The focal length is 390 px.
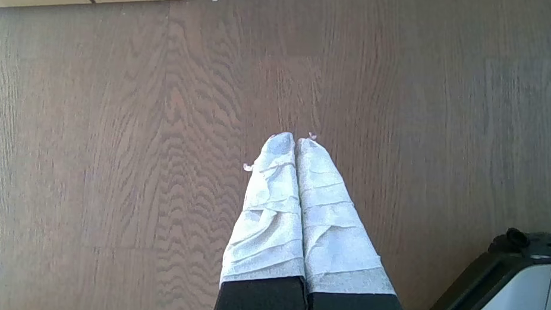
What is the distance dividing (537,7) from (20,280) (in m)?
0.979

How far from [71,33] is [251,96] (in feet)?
1.133

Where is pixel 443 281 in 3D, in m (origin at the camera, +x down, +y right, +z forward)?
(0.197, 0.260, 0.613)

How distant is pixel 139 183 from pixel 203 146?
12.4 centimetres

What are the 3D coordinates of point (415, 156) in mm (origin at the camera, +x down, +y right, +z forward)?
(3, 224, 641)

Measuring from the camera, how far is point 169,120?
2.151ft

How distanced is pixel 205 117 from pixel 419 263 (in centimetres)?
41.9

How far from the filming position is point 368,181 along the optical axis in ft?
2.087

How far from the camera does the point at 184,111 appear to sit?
657mm

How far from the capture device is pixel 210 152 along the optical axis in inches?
25.46

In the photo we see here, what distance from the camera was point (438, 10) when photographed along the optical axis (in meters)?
0.677

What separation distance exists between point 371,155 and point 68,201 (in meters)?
0.512

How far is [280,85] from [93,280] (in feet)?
1.472

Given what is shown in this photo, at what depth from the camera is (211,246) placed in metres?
0.625

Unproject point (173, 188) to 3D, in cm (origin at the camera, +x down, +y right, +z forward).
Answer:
(5.6, -17.1, 63.9)

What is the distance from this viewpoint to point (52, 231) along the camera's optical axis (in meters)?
0.630

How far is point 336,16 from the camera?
2.223ft

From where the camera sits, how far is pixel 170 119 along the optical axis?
65.6cm
